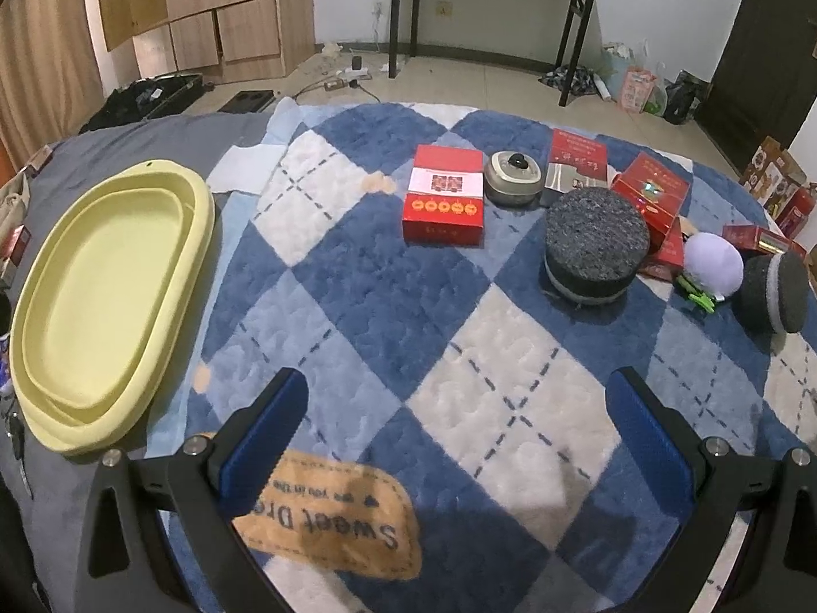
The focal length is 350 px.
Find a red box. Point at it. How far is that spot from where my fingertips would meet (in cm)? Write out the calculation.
Where the fingertips would meet: pixel (454, 362), depth ≈ 13.1 cm
Red box: pixel (445, 202), depth ≈ 23.5 cm
Forward = object depth − fingertip depth = 23.5 − 13.1 = 10.4 cm
Right of the fingertips ≈ -0.6 cm
Down from the fingertips ≈ -8.1 cm
Total distance = √(forward² + right² + down²) = √(10.4² + (-0.6)² + (-8.1)²) = 13.2 cm
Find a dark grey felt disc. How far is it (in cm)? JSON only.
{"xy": [597, 245], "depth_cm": 19.0}
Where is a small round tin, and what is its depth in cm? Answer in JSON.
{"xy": [512, 177], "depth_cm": 26.5}
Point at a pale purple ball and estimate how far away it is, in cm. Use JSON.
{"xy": [715, 262], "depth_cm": 22.7}
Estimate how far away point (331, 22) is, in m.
1.58
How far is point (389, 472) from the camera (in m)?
0.17
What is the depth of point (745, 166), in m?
1.39
